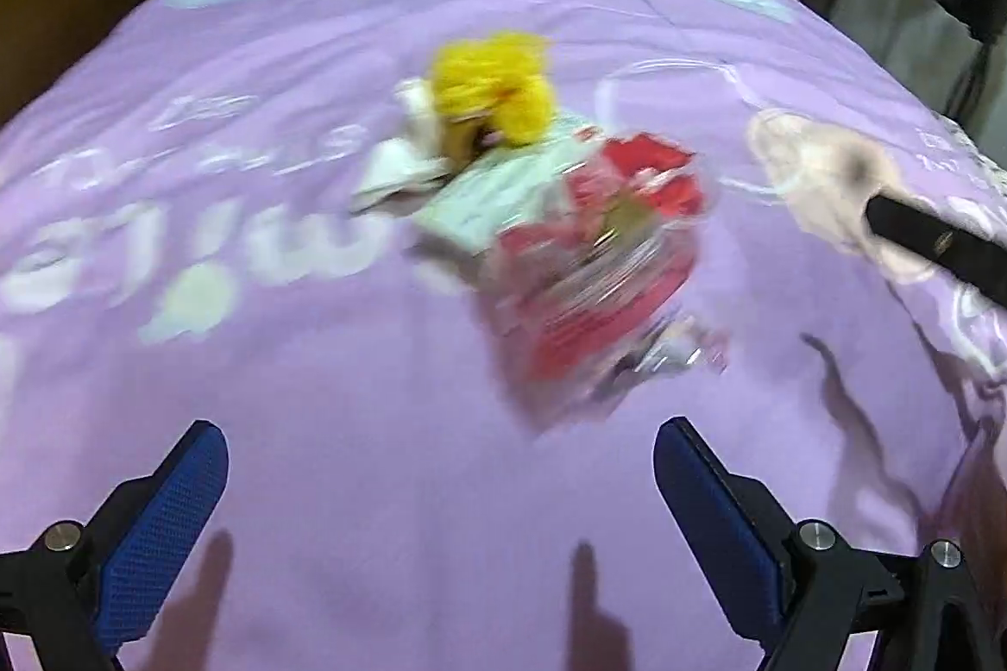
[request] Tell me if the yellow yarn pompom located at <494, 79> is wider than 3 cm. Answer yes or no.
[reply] yes
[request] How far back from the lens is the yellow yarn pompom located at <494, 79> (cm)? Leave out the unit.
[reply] 20.7
